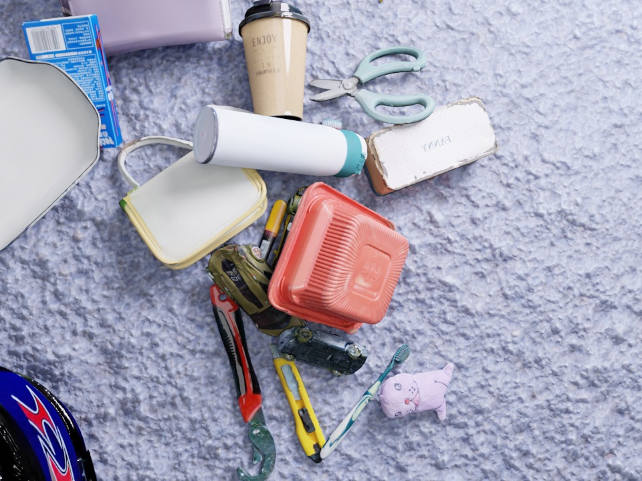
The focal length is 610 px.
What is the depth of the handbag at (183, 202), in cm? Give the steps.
Opposite edges: (119, 202), (267, 202)
Real size across the line of sight ≈ 19.0 cm
Apparent size = 267 − 119 = 148 px
Distance = focal length × real size ÷ apparent size = 610 × 19.0 ÷ 148 = 78.3 cm
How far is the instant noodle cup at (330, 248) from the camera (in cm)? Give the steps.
Opposite edges: (354, 200), (309, 321)
Real size across the line of sight ≈ 16.0 cm
Apparent size = √((354 − 309)² + (321 − 200)²) = 129 px
Distance = focal length × real size ÷ apparent size = 610 × 16.0 ÷ 129 = 75.7 cm
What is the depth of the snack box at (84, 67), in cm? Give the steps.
Opposite edges: (77, 16), (105, 148)
Real size across the line of sight ≈ 16.5 cm
Apparent size = √((105 − 77)² + (148 − 16)²) = 135 px
Distance = focal length × real size ÷ apparent size = 610 × 16.5 ÷ 135 = 74.6 cm
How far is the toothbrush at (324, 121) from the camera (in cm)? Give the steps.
Opposite edges: (210, 104), (343, 126)
Real size across the line of sight ≈ 17.9 cm
Apparent size = √((343 − 210)² + (126 − 104)²) = 135 px
Distance = focal length × real size ÷ apparent size = 610 × 17.9 ÷ 135 = 80.9 cm
